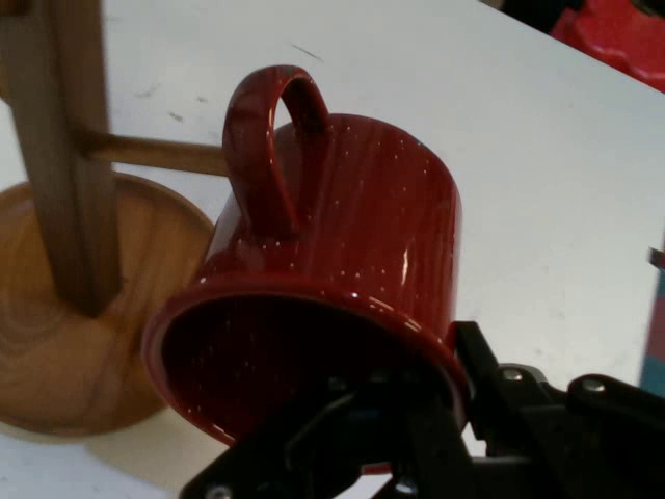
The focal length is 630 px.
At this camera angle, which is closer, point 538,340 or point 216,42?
point 538,340

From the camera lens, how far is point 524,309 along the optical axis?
1.315 ft

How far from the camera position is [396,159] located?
0.174 meters

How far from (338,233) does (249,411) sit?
0.253ft

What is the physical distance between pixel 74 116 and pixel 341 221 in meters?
0.101

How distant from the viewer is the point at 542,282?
1.368 feet

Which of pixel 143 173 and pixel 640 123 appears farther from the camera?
pixel 640 123

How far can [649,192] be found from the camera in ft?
1.614

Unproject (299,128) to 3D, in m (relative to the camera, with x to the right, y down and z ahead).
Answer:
(-0.009, -0.034, 0.177)

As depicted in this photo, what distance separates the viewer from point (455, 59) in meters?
0.525

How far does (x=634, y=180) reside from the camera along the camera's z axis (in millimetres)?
495

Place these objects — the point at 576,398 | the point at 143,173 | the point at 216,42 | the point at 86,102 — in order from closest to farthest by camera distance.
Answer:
the point at 576,398 → the point at 86,102 → the point at 143,173 → the point at 216,42

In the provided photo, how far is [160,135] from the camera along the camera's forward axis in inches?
16.00

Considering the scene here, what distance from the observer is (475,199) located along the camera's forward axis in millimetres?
444

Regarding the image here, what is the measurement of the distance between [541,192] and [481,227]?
6.6 centimetres

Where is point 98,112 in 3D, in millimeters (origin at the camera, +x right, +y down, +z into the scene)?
(-76, -44, 204)

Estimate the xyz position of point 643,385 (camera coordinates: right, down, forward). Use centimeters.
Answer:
(19.1, 8.4, 39.0)

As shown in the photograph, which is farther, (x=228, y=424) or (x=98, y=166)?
(x=98, y=166)

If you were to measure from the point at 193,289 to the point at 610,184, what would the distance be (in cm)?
42.8

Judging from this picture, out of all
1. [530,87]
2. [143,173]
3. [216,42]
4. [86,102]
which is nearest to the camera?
[86,102]

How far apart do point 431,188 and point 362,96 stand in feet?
1.030

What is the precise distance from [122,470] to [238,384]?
0.135m

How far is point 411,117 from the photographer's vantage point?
1.555ft
